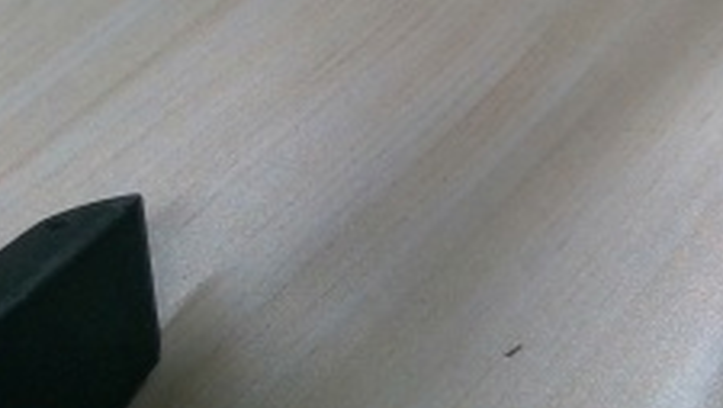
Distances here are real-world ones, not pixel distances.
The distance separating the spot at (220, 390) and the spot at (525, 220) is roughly 50 millimeters.
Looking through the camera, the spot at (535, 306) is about 99 millimeters away.
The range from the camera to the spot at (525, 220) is 104 millimeters.
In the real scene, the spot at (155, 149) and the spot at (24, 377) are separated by 57 millimeters, point to point.
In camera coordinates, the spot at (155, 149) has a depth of 115 millimeters.
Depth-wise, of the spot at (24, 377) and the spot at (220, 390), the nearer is the spot at (24, 377).
